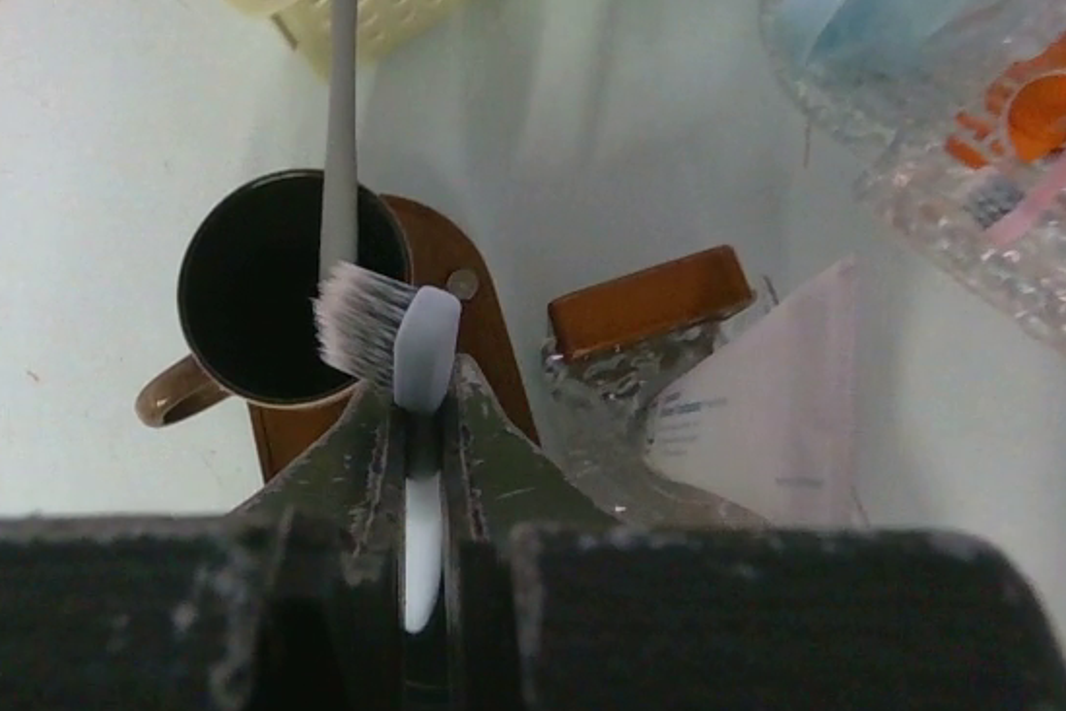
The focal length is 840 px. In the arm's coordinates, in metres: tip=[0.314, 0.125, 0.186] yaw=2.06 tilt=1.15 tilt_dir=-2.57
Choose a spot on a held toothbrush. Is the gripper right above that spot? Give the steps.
Held toothbrush: pixel (428, 335)
Spot straight below the gripper: (424, 372)
Gap right in the picture ≈ 0.008 m
Gap up in the picture ≈ -0.001 m
Picture right, in the arm's axes = (cos(yaw), sin(yaw)) = (cos(2.06), sin(2.06)) = (-0.470, 0.883)
Picture up, in the arm's axes = (-sin(yaw), cos(yaw)) = (-0.883, -0.470)
Move = gap right * picture right + gap up * picture up = 0.008 * (-0.470, 0.883) + (-0.001) * (-0.883, -0.470) = (-0.003, 0.008) m
New position = tip + move = (0.314, 0.125) + (-0.003, 0.008) = (0.311, 0.133) m
Distance to move = sqrt((-0.003)^2 + 0.008^2) = 0.009 m
Lined up (within 0.02 m)? 0.009 < 0.02, so yes
